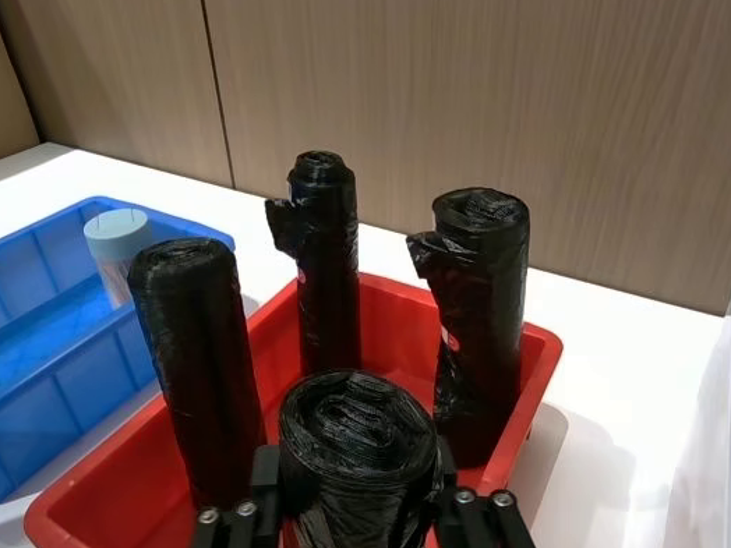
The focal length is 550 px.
(1) How far does the camera sit from the spot at (x=560, y=306)?
(1) 214 millimeters (2) 317 millimeters (3) 469 millimeters
Solution: 3
(2) What margin of depth does the spot at (x=16, y=511) have over the spot at (x=468, y=251)?
(1) 35 millimeters (2) 54 millimeters
Solution: 2
(3) Has the spot at (x=173, y=412) got more than 130 millimeters of space between it and the camera?
(1) Yes (2) No
Solution: 1
(4) the spot at (x=438, y=466) or the spot at (x=31, y=53) nearer to camera
(1) the spot at (x=31, y=53) (2) the spot at (x=438, y=466)
Solution: 2
(5) From the camera, how far is the spot at (x=165, y=279)?
(1) 27 millimeters (2) 54 millimeters (3) 108 millimeters (4) 216 millimeters
Solution: 4
(6) Measure the spot at (x=438, y=466) to the spot at (x=165, y=279), straight line.
(1) 551 millimeters (2) 213 millimeters (3) 132 millimeters (4) 342 millimeters
Solution: 3
